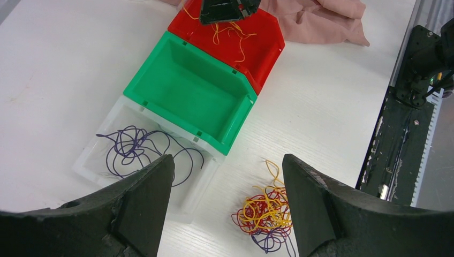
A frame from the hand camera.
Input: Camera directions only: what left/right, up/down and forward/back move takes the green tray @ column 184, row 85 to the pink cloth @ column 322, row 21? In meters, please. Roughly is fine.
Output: right by 0.27, up by 0.13 and forward by 0.04
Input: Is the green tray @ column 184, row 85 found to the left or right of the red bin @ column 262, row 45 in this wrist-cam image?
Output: left
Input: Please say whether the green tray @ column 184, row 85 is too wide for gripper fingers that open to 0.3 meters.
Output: no
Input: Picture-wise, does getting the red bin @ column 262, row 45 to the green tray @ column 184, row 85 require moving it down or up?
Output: down
